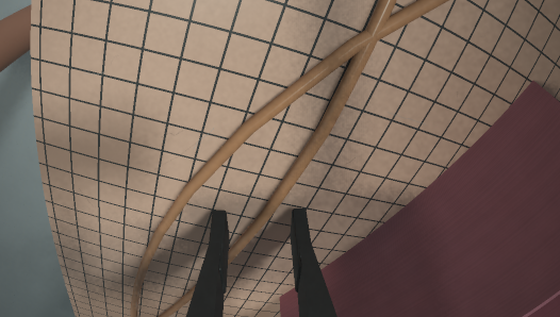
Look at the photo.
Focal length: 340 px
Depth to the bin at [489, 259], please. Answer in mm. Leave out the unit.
96
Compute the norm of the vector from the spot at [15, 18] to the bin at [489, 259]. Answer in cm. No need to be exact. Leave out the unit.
75
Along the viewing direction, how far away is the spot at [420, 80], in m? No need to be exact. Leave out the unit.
0.10
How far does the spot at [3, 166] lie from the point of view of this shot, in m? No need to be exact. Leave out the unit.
1.05
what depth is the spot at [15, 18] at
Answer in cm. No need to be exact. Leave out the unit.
46
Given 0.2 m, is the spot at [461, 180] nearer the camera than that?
Yes.
